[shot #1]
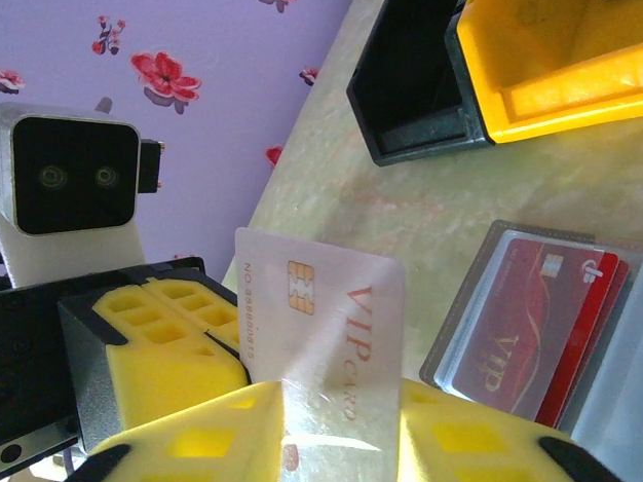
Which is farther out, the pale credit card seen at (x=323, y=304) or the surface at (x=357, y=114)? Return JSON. {"answer": "surface at (x=357, y=114)"}
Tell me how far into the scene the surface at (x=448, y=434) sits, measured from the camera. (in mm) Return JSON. {"answer_mm": 71}
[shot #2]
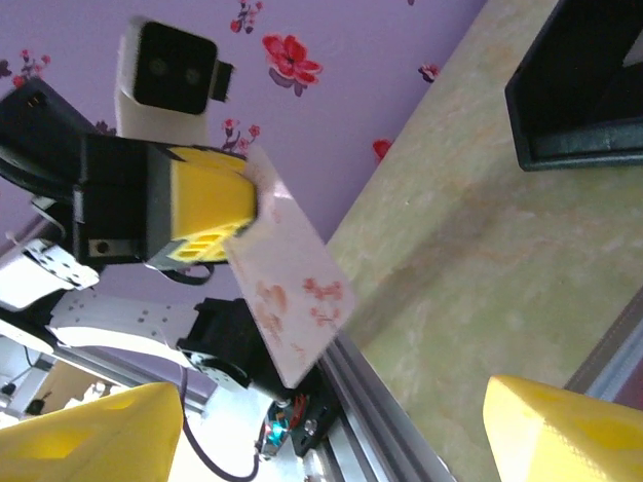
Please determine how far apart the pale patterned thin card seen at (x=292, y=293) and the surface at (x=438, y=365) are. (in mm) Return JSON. {"answer_mm": 213}
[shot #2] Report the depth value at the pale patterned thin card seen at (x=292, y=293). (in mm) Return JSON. {"answer_mm": 154}
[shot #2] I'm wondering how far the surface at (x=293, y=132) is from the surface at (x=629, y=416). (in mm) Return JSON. {"answer_mm": 721}
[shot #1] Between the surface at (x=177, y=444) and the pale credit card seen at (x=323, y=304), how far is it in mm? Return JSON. {"answer_mm": 37}
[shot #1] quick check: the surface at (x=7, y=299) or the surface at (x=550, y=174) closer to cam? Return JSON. {"answer": "surface at (x=7, y=299)"}
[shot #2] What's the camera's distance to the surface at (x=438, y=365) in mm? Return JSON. {"answer_mm": 321}
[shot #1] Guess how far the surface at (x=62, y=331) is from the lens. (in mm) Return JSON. {"answer_mm": 144}
